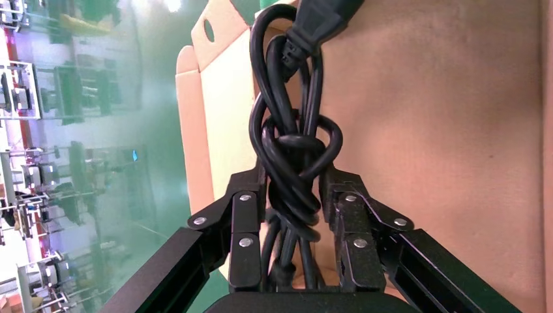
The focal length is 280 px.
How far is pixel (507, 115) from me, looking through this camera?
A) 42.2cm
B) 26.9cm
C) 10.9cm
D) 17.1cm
D
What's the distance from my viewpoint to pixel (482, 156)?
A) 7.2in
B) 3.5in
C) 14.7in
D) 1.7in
A
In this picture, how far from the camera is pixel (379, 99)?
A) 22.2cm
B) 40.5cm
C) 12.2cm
A
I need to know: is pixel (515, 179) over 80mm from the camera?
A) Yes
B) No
A
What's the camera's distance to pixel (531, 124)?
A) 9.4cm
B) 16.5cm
B
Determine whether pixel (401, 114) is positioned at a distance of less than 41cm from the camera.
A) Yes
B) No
A
